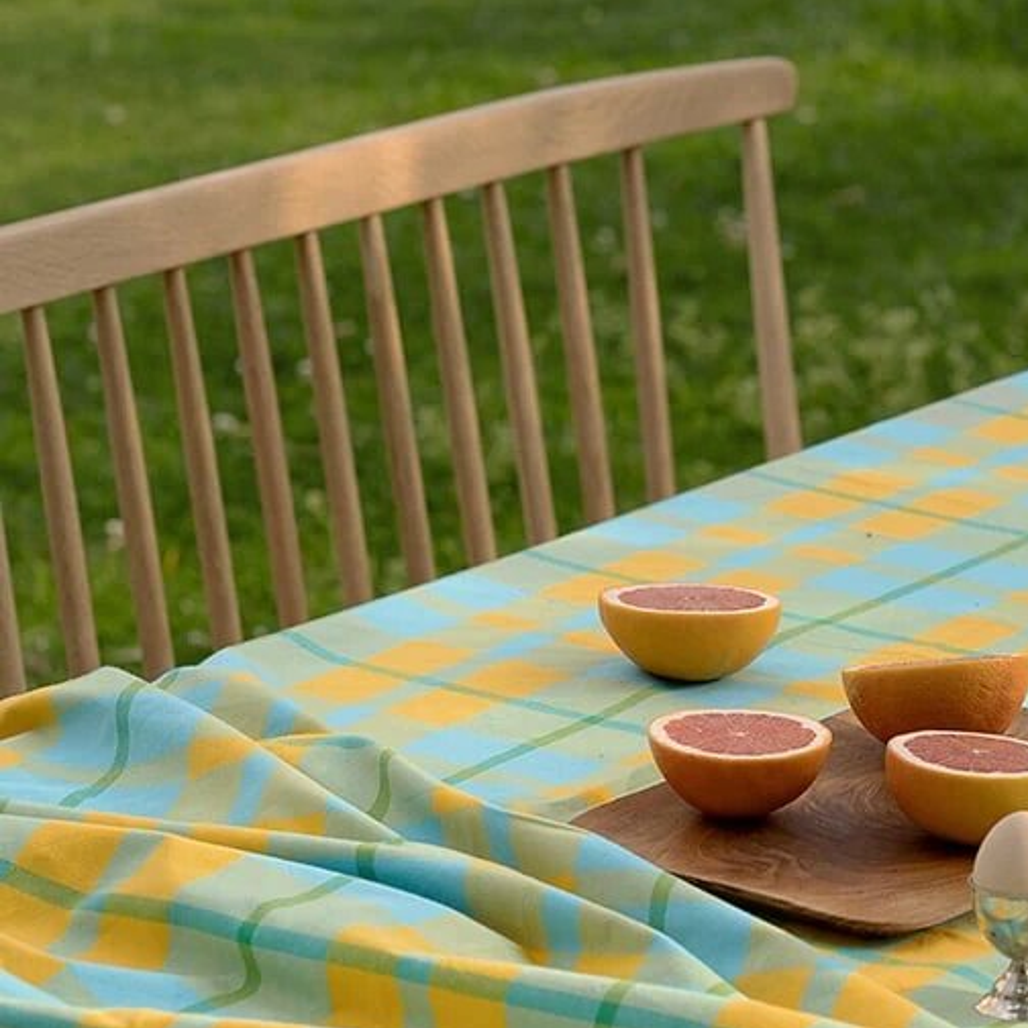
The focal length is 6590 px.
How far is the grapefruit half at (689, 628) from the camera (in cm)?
359.2
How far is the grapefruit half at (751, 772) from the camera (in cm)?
335.1
